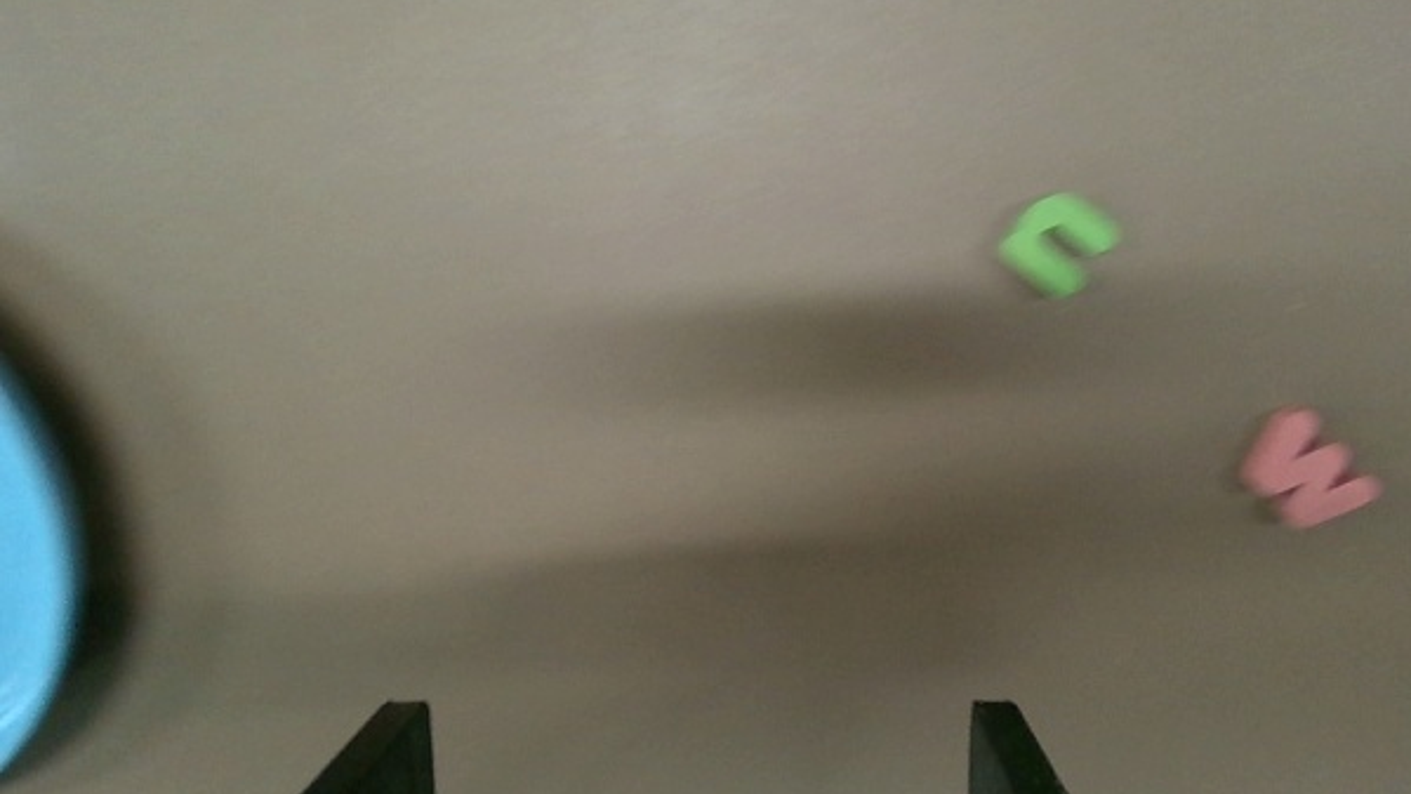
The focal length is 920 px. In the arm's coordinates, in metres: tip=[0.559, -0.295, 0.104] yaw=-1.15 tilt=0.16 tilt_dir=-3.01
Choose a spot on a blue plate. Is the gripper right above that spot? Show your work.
Blue plate: pixel (38, 524)
Going straight down, the gripper lands at: (742, 497)
Error right in the image ≈ -0.207 m
Error up in the image ≈ -0.003 m
Image right, in the arm's axes = (cos(yaw), sin(yaw)) = (cos(-1.15), sin(-1.15)) = (0.408, -0.913)
Image up, in the arm's axes = (-sin(yaw), cos(yaw)) = (0.913, 0.408)
Move = error right * image right + error up * image up = -0.207 * (0.408, -0.913) + (-0.003) * (0.913, 0.408) = (-0.087, 0.188) m
Target = tip + move = (0.559, -0.295) + (-0.087, 0.188) = (0.472, -0.107) m
Length of the move = sqrt((-0.087)^2 + 0.188^2) = 0.207 m
Lined up (within 0.02 m)? 0.207 >= 0.02, so no
